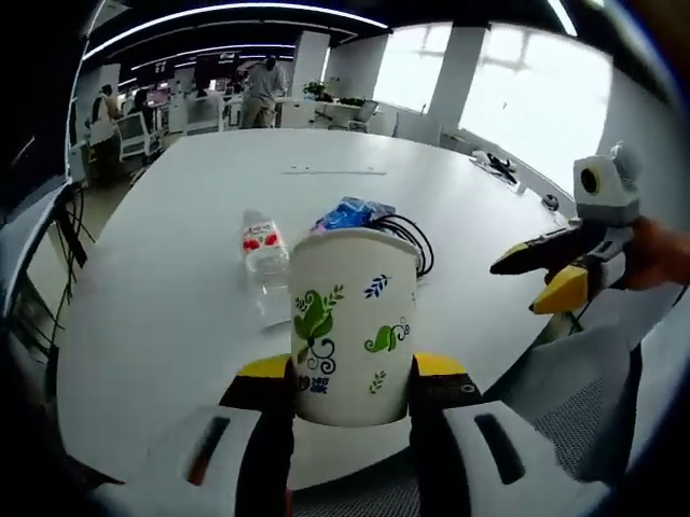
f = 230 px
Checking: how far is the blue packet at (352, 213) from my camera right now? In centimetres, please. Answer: I'd estimate 37.5 centimetres.
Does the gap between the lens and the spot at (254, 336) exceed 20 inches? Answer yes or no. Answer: no
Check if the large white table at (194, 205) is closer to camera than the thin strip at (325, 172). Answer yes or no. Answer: yes
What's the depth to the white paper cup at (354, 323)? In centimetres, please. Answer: Roughly 8.5 centimetres.
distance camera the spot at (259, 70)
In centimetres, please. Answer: Estimated at 177.3 centimetres.
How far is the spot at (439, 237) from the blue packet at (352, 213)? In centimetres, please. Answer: Best guess: 18.4 centimetres.
